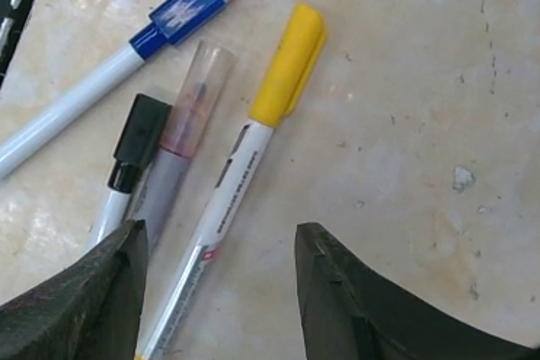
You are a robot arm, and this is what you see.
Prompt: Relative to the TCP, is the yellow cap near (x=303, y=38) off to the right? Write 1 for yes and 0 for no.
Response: 1

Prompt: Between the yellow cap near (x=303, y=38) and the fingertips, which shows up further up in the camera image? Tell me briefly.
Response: In the camera image, the yellow cap near (x=303, y=38) appears further up.

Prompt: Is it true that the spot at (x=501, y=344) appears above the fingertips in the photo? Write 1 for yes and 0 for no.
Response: 0.

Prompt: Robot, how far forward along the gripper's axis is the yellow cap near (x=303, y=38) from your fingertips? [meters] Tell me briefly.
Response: About 0.071 m.

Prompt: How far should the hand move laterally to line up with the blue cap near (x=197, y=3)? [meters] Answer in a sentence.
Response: It comes to 0.009 m to the left.

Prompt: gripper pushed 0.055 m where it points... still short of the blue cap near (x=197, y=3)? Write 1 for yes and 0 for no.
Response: 1

